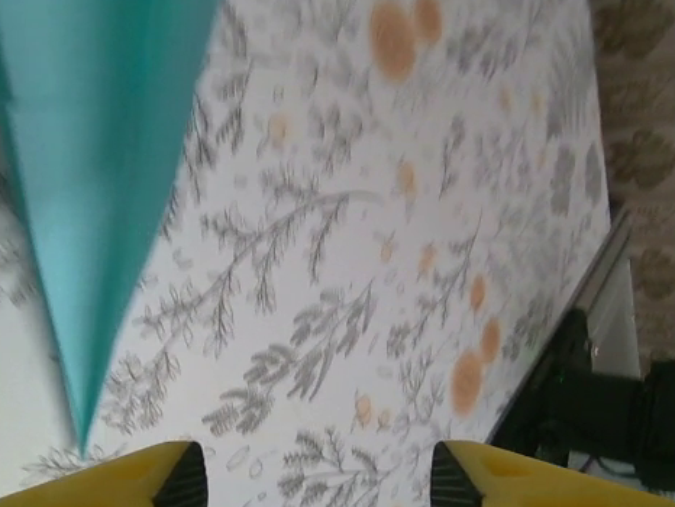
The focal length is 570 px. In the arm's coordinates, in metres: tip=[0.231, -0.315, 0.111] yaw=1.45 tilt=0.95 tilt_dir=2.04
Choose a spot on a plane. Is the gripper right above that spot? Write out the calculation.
Plane: pixel (96, 116)
Going straight down, the gripper lands at: (63, 393)
Gap right in the image ≈ 0.008 m
Gap up in the image ≈ 0.077 m
Image right, in the arm's axes = (cos(yaw), sin(yaw)) = (cos(1.45), sin(1.45)) = (0.121, 0.993)
Image up, in the arm's axes = (-sin(yaw), cos(yaw)) = (-0.993, 0.121)
Move = gap right × image right + gap up × image up = 0.008 × (0.121, 0.993) + 0.077 × (-0.993, 0.121) = (-0.075, 0.017) m
New position = tip + move = (0.231, -0.315) + (-0.075, 0.017) = (0.156, -0.298) m
Distance to move = √((-0.075)² + 0.017²) = 0.077 m
Lined up (within 0.02 m)? 0.077 ≥ 0.02, so no
